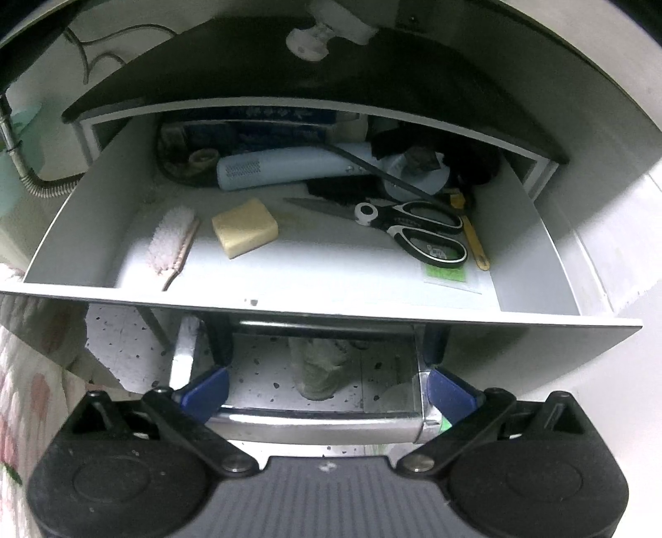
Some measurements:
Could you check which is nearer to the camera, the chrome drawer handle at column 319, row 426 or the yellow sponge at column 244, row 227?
chrome drawer handle
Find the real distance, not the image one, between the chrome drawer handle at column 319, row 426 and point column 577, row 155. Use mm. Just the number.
309
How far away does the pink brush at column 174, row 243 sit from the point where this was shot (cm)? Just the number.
25.2
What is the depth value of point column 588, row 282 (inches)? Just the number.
7.9
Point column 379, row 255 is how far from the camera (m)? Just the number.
0.283
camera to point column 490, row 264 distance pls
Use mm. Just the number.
286
